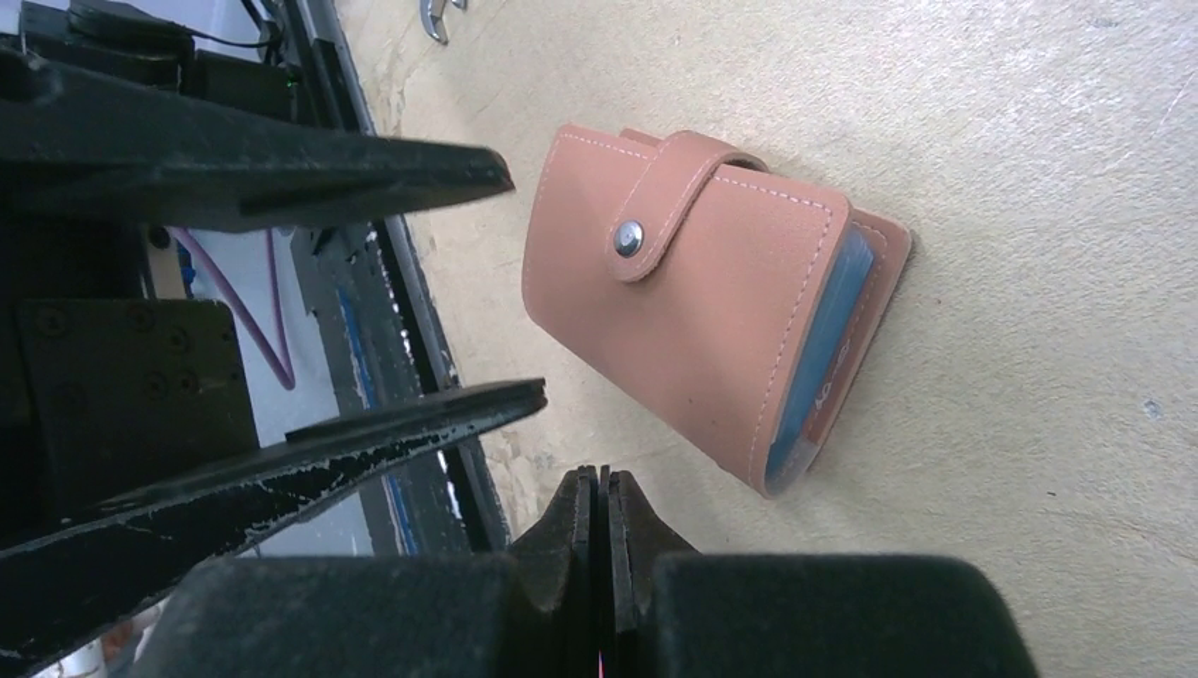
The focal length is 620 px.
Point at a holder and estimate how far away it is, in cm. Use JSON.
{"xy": [692, 297], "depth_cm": 15.2}
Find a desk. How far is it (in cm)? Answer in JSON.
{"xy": [1060, 170], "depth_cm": 11.9}
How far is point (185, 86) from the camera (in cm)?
37.1
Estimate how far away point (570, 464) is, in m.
0.24
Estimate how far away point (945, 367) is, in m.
0.14
